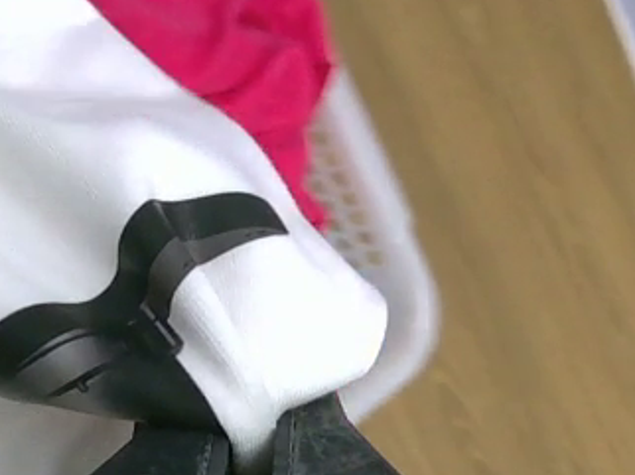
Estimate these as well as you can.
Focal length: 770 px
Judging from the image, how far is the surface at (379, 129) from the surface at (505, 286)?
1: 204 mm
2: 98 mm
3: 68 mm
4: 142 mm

4

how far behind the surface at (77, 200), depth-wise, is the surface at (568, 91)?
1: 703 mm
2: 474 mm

2

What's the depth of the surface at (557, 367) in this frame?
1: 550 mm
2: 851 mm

1

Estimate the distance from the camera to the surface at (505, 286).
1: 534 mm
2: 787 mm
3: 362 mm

1

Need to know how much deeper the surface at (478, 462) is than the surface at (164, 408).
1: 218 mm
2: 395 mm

2

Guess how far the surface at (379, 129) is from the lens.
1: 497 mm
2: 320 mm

1

